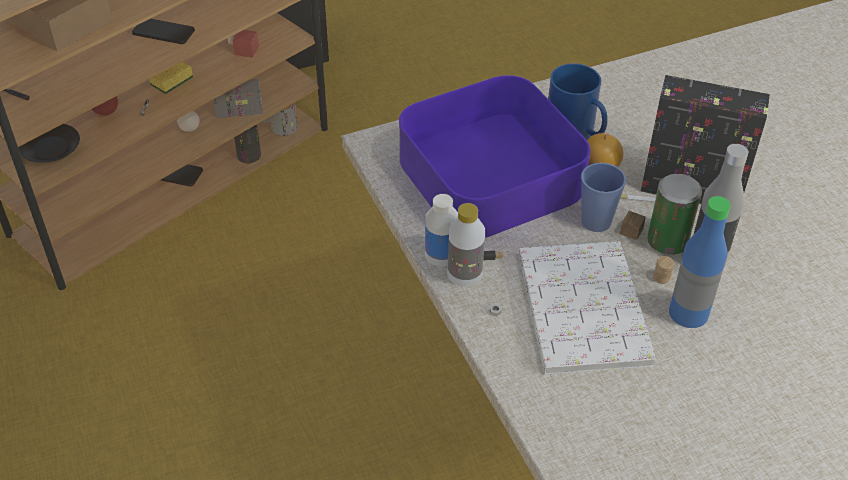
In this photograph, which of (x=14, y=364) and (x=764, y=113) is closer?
(x=764, y=113)

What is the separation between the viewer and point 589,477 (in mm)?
1464

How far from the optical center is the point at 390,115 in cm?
316.6

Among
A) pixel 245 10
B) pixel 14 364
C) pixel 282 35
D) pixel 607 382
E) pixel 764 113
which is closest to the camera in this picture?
pixel 607 382

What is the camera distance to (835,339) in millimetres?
1630

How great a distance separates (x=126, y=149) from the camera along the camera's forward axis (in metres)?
2.817

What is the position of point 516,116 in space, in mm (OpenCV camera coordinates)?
(167, -223, 1977)

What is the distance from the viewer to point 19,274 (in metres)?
2.731

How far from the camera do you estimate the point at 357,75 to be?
3.294 m

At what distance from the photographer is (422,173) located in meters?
1.803

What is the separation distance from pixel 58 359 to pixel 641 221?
4.815 feet

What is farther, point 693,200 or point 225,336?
point 225,336

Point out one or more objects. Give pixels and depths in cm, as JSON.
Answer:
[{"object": "book", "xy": [585, 308], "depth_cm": 164.6}, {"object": "cylinder", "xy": [663, 269], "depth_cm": 168.0}]

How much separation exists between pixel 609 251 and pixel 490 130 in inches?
13.91

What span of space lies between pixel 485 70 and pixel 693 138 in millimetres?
1634

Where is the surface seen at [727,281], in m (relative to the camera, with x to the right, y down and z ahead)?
(0.473, 0.065, 1.709)

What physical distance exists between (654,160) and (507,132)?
0.927ft

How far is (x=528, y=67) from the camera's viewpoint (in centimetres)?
332.7
